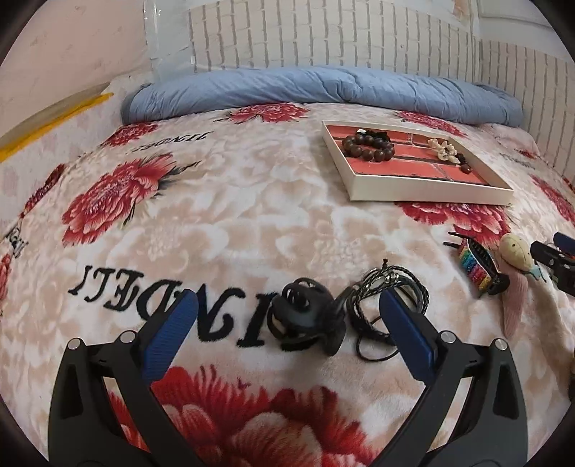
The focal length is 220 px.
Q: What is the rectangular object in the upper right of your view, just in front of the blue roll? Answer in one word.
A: Tray
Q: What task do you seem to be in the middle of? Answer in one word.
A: Tidying
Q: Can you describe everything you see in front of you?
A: I see a bed covered with a cream sheet that has red flowers and black scrollwork, with a long roll of blue fabric near the headboard. A shallow tray with a red inside and a white rim holds a few small items, and more small items that look like hair accessories lie on the sheet. My black gripper fingers are at the bottom of the view.
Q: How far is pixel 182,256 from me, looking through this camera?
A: approx. 7.8in
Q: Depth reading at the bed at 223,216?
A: approx. 9.5in
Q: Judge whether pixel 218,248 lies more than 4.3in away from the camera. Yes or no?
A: yes
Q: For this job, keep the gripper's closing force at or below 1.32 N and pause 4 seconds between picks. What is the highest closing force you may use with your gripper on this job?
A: The highest closing force I may use is 1.32 N.
